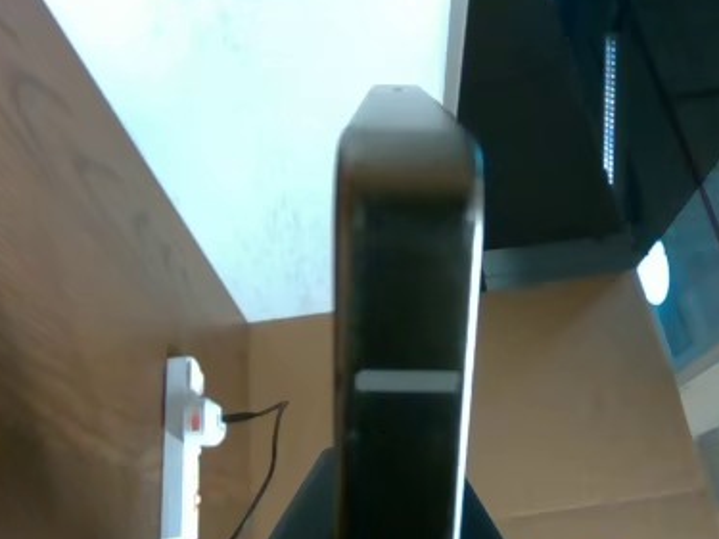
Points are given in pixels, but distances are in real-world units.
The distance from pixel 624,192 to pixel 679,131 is 5.2 inches.
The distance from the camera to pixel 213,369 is 37.4 inches.
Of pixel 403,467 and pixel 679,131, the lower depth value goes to pixel 403,467.
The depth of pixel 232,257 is 39.0 inches.
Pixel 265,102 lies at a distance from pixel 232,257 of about 14.4 inches.
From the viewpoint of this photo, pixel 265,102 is 26.6 inches away.
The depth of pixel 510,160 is 37.0 inches.
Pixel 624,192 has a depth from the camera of 41.5 inches.
